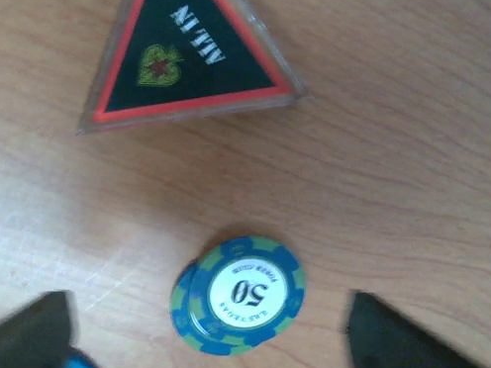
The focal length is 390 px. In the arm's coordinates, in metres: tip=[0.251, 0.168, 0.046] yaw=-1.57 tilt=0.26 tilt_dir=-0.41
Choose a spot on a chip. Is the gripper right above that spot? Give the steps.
Chip: at (246, 294)
Going straight down, the gripper lands at: (198, 256)
Offset right in the image ≈ 0.016 m
Offset up in the image ≈ -0.013 m
Image right, in the arm's axes = (cos(yaw), sin(yaw)) = (cos(-1.57), sin(-1.57)) = (0.001, -1.000)
Image up, in the arm's axes = (-sin(yaw), cos(yaw)) = (1.000, 0.001)
Move = offset right · image right + offset up · image up = 0.016 · (0.001, -1.000) + (-0.013) · (1.000, 0.001) = (-0.013, -0.016) m
New position = tip + move = (0.251, 0.168) + (-0.013, -0.016) = (0.238, 0.152) m
Distance to move = √((-0.013)² + (-0.016)²) = 0.021 m
Lined up (within 0.02 m)? 0.021 ≥ 0.02, so no
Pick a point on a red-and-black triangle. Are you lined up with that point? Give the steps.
Red-and-black triangle: at (189, 54)
Going straight down, the gripper lands at: (198, 256)
Offset right in the image ≈ -0.003 m
Offset up in the image ≈ 0.064 m
Image right, in the arm's axes = (cos(yaw), sin(yaw)) = (cos(-1.57), sin(-1.57)) = (0.001, -1.000)
Image up, in the arm's axes = (-sin(yaw), cos(yaw)) = (1.000, 0.001)
Move = offset right · image right + offset up · image up = -0.003 · (0.001, -1.000) + 0.064 · (1.000, 0.001) = (0.064, 0.003) m
New position = tip + move = (0.251, 0.168) + (0.064, 0.003) = (0.315, 0.171) m
Distance to move = √(0.064² + 0.003²) = 0.064 m
Lined up (within 0.02 m)? 0.064 ≥ 0.02, so no
